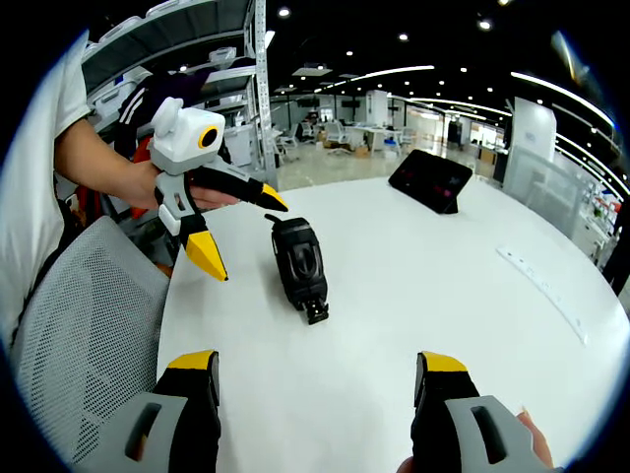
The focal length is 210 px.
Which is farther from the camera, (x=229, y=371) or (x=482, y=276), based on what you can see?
(x=482, y=276)

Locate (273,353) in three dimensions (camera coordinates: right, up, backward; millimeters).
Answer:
(-45, -102, -186)

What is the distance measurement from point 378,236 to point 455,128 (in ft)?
19.881

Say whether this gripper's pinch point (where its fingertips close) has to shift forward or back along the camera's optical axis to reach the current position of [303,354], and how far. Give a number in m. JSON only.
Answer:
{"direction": "forward", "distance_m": 0.060}

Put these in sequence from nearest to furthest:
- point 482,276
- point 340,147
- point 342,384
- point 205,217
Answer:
point 342,384 < point 482,276 < point 205,217 < point 340,147

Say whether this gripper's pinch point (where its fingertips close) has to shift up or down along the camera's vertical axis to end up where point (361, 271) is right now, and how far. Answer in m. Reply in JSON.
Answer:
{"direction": "up", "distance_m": 0.033}

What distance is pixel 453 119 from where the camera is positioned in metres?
3.954

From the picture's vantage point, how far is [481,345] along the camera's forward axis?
0.527 ft

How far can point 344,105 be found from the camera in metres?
4.867

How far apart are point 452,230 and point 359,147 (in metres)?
4.208

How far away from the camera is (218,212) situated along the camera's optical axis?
482 mm

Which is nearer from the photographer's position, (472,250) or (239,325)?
(239,325)

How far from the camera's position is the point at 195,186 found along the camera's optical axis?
0.727 ft

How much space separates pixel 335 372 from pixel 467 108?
6660mm

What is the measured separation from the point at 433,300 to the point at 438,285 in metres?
0.030

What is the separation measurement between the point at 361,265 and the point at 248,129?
112.9 cm

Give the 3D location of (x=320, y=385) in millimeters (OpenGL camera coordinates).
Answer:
(2, -119, -157)

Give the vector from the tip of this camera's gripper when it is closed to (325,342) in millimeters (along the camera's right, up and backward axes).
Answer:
(3, -31, -71)

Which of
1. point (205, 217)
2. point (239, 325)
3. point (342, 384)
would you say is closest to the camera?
point (342, 384)

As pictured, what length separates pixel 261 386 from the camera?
155 millimetres

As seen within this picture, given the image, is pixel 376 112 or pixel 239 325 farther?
pixel 376 112

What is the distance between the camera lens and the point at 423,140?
4.400 meters

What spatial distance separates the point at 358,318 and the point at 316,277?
2.60 inches

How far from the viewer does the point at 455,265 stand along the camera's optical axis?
0.892 ft

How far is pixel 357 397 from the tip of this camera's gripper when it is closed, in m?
0.073

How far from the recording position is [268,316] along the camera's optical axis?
0.751ft

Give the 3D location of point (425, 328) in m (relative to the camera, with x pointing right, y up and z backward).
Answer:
(0.116, -0.084, -0.194)
